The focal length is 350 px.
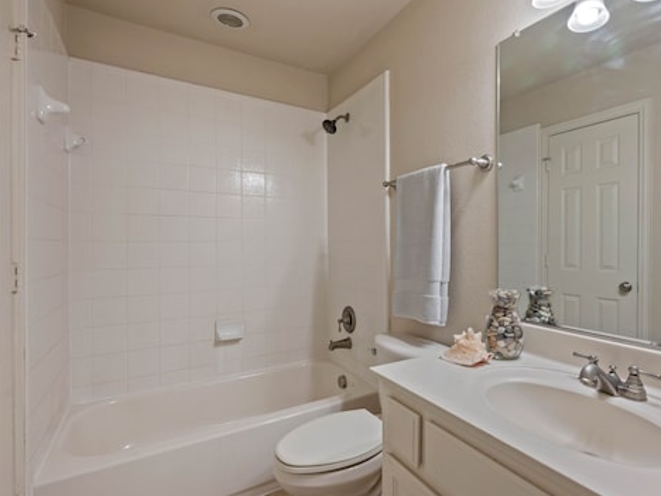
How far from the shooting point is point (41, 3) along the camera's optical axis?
1519 mm

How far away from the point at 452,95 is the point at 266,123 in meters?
1.32

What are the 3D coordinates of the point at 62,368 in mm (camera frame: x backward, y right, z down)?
(-1841, -1218, 556)

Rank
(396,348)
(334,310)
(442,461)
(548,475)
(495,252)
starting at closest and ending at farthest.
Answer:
1. (548,475)
2. (442,461)
3. (495,252)
4. (396,348)
5. (334,310)

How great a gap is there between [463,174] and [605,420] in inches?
37.4

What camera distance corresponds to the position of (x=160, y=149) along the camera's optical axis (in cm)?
214

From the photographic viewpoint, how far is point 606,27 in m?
0.92

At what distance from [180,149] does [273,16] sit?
2.95 ft

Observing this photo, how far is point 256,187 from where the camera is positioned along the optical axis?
2360 mm

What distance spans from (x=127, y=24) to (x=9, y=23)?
1.01 meters

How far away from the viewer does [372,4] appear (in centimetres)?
173

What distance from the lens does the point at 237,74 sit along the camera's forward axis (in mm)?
2303

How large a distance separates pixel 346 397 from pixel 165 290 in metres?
1.19

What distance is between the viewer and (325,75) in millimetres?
2538

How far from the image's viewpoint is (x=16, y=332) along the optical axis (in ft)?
4.07

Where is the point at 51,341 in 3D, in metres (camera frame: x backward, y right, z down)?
(-1.64, -1.13, 0.38)

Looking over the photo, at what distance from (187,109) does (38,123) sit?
2.82ft

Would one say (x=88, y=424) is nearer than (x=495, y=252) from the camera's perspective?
No

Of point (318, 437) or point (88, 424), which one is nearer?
point (318, 437)

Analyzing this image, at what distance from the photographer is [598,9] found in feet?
3.07

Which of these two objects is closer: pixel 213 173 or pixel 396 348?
pixel 396 348

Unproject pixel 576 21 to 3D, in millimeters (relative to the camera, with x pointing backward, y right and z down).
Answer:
(-994, 772, -706)

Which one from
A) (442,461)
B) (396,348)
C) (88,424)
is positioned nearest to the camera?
(442,461)
